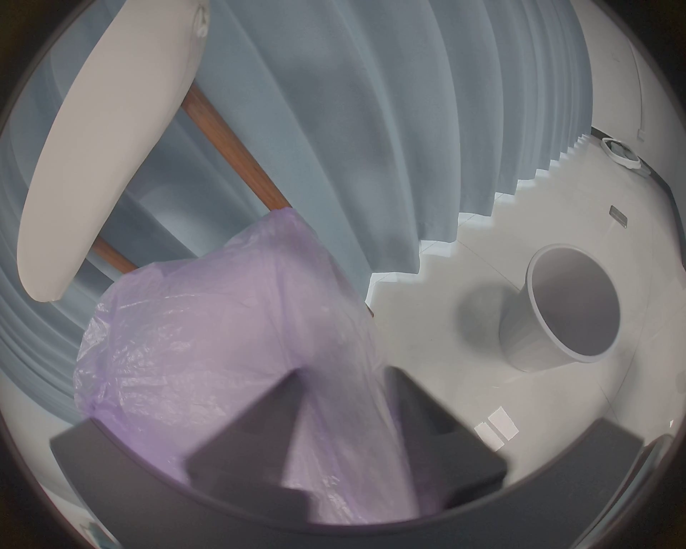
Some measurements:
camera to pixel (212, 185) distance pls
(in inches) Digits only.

11.5

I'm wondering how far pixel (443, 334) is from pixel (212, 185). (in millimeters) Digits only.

646

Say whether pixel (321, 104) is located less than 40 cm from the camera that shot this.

yes

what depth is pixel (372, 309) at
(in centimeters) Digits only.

58.1

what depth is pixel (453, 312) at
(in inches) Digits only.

18.7

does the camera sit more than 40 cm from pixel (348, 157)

no

